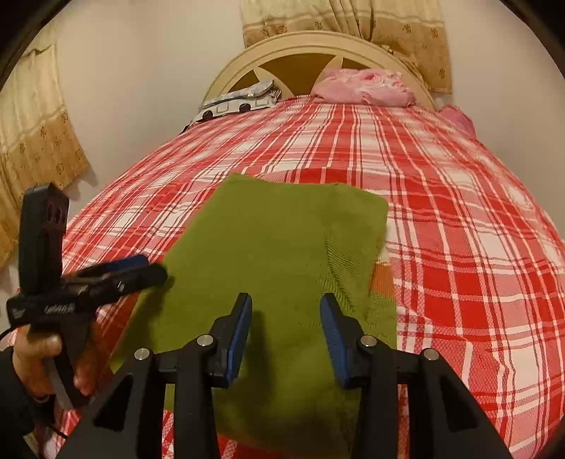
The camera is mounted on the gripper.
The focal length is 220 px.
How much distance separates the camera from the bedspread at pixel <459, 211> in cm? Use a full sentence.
The range from the camera to the bedspread at pixel <459, 211> is 22.4 cm.
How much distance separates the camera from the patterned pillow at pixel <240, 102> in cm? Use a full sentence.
The range from the camera to the patterned pillow at pixel <240, 102> is 115.0 cm.
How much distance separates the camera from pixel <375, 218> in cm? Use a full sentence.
The range from the camera to pixel <375, 218> is 19.3 cm.
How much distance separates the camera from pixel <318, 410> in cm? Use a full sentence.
The range from the camera to pixel <318, 410> is 9.6 cm.
